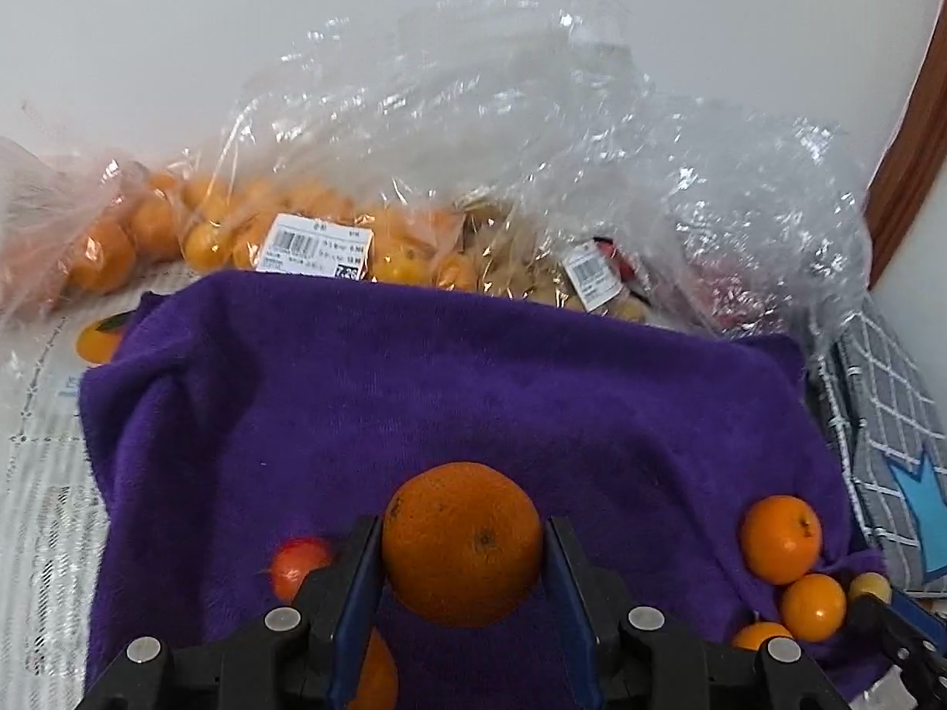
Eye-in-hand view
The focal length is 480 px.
Query: With pixel columns counted from the left edge, is the purple cloth at (257, 409)'s column minus the centre column positive or negative?
(1) positive
(2) negative
Result: (2) negative
Query: Which way should the camera pan to push the purple cloth at (257, 409) out of the frame as quickly as possible: left or right?
(1) right
(2) left
Result: (1) right
